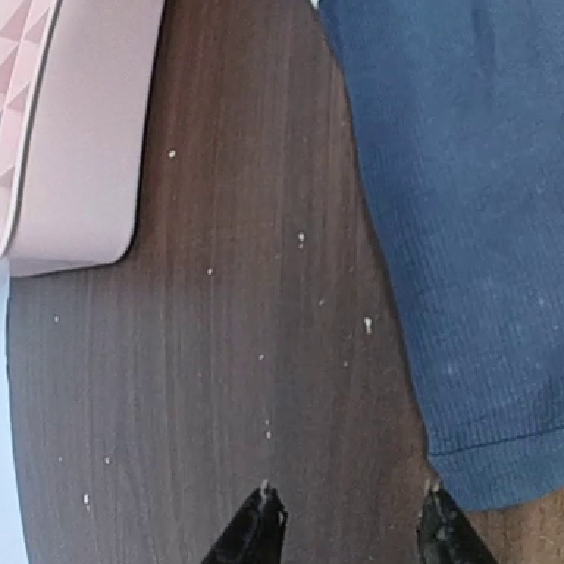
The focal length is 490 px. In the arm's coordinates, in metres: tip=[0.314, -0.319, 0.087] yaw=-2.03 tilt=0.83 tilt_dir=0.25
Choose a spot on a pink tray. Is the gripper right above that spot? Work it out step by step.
Pink tray: pixel (41, 201)
Where the gripper would land: (461, 457)
Gap right in the picture: about -0.190 m
Gap up in the picture: about 0.101 m
Picture right, in the arm's axes = (cos(yaw), sin(yaw)) = (cos(-2.03), sin(-2.03)) = (-0.443, -0.896)
Picture up, in the arm's axes = (-sin(yaw), cos(yaw)) = (0.896, -0.443)
Move = gap right * picture right + gap up * picture up = -0.190 * (-0.443, -0.896) + 0.101 * (0.896, -0.443) = (0.175, 0.125) m
Goal = tip + move = (0.314, -0.319) + (0.175, 0.125) = (0.489, -0.194) m
Distance to move = sqrt(0.175^2 + 0.125^2) = 0.215 m
Lined up (within 0.02 m)? 0.215 >= 0.02, so no
